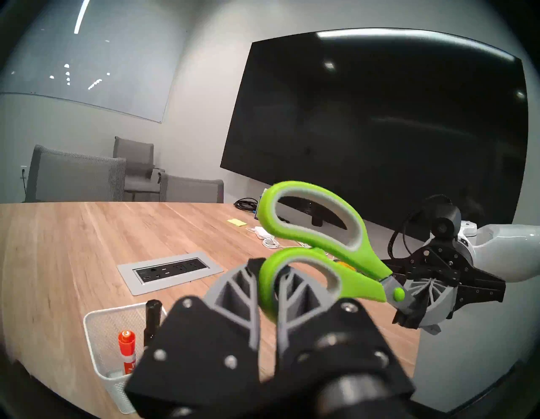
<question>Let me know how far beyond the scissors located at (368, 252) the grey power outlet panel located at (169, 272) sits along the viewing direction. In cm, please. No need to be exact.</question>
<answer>36 cm</answer>
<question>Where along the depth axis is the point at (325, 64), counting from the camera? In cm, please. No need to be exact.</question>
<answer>105 cm</answer>
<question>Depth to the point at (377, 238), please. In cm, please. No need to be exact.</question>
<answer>102 cm</answer>
